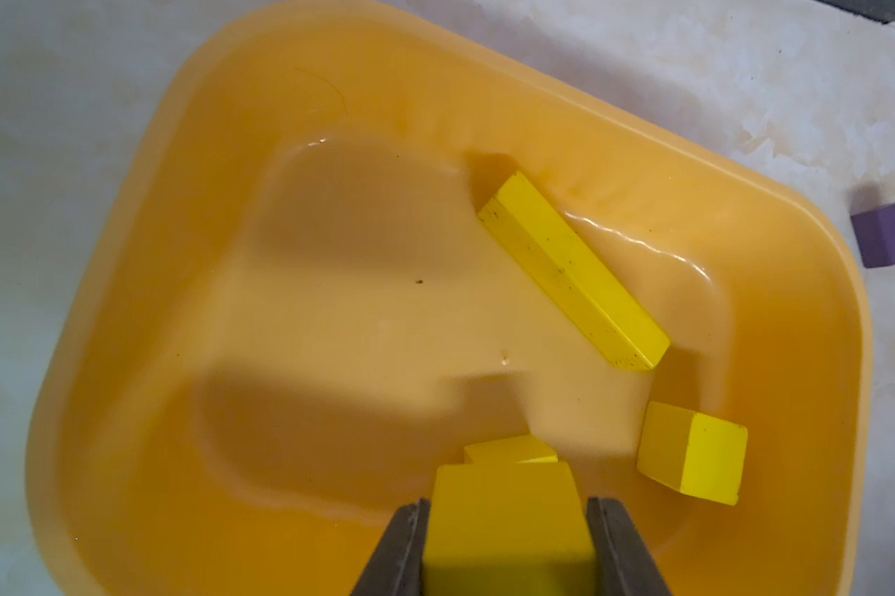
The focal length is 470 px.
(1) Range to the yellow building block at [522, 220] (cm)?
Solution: 17.9 cm
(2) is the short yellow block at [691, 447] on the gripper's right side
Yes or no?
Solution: Yes
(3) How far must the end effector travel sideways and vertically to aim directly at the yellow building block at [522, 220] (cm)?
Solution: Right by 0.8 cm; up by 2.2 cm
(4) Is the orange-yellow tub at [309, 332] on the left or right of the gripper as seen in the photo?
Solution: Left
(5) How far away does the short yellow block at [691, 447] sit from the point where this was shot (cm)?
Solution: 18.8 cm
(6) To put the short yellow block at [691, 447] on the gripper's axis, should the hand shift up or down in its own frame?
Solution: Down
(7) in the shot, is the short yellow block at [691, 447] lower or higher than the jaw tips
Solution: Higher
